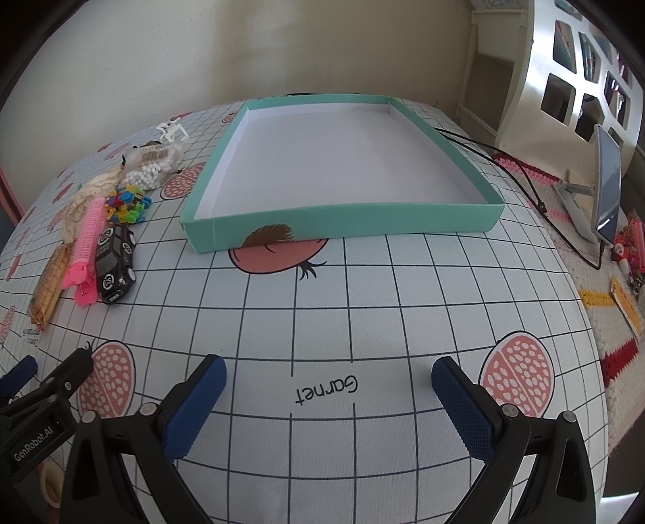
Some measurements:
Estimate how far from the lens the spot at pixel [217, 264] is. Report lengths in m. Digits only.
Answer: 0.150
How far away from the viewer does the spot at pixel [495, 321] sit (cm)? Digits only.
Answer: 12.6
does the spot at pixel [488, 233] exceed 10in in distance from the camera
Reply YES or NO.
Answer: NO
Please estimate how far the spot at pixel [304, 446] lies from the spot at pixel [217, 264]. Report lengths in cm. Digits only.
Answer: 11.9
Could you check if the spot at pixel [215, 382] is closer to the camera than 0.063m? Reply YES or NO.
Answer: NO
